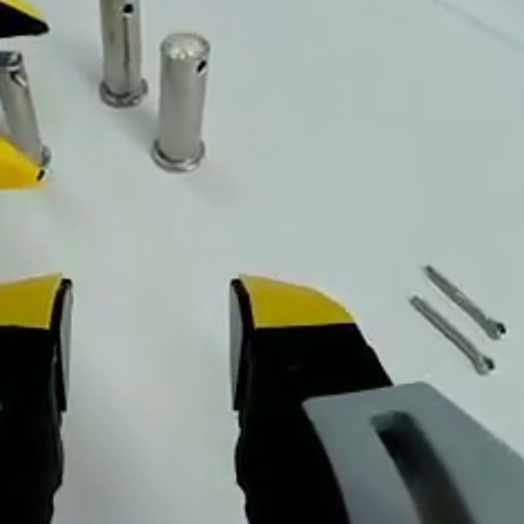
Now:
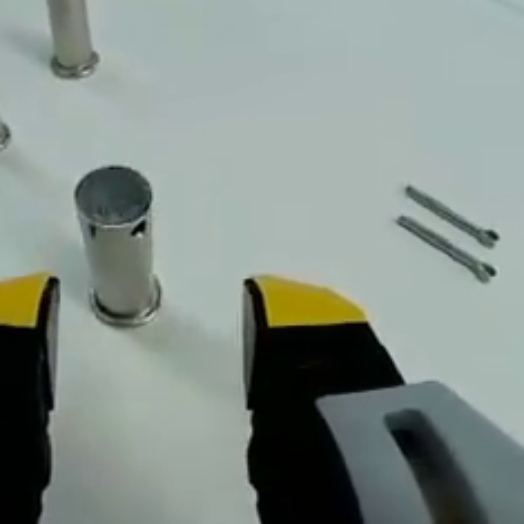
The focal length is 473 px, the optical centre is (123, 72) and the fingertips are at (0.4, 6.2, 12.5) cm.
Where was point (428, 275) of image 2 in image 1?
[433, 358]
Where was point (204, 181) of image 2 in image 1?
[234, 227]
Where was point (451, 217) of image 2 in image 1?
[463, 302]
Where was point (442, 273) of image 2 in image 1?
[445, 358]
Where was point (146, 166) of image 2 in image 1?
[179, 204]
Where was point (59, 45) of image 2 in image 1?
[109, 72]
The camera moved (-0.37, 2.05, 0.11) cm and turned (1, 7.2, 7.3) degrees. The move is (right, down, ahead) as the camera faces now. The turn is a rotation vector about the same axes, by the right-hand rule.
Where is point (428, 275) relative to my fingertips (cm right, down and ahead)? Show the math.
Match in image 1: (433, 358)
Lens distortion: too large to triangulate
Estimated depth ≈ 14.4 cm
Right of the camera ≈ 11.9 cm
Down from the camera ≈ 8.0 cm
Offset = (right, down, depth) - fingertips = (11.9, 8.0, 14.4) - (0.4, 6.2, 12.5) = (11.5, 1.8, 1.9) cm
Between the fingers? no
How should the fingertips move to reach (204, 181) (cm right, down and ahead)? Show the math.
Match in image 1: (234, 227)
Lens distortion: too large to triangulate
Estimated depth ≈ 19.1 cm
Right of the camera ≈ 3.3 cm
Down from the camera ≈ 4.6 cm
Offset = (right, down, depth) - fingertips = (3.3, 4.6, 19.1) - (0.4, 6.2, 12.5) = (2.9, -1.6, 6.6) cm
Between the fingers? no
